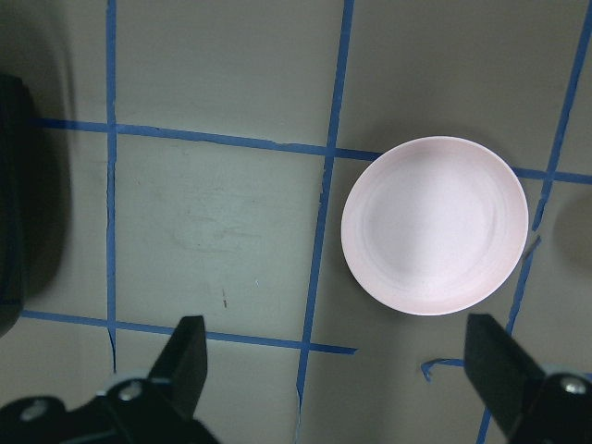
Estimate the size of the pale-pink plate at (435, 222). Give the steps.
Physical size ≈ 19.7 cm
Edge pixels: (368, 292), (501, 159)
Size in pixels = √((501 - 368)² + (292 - 159)²) = 188 px
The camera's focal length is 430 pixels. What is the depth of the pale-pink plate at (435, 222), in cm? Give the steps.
Depth = focal length × physical size / size in pixels = 430 × 19.7 / 188 = 45.1 cm
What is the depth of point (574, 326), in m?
0.51
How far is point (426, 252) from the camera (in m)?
0.49
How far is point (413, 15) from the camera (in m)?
0.43
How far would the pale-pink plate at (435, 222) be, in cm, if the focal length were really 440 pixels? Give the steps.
Depth = focal length × physical size / size in pixels = 440 × 19.7 / 188 = 46.1 cm
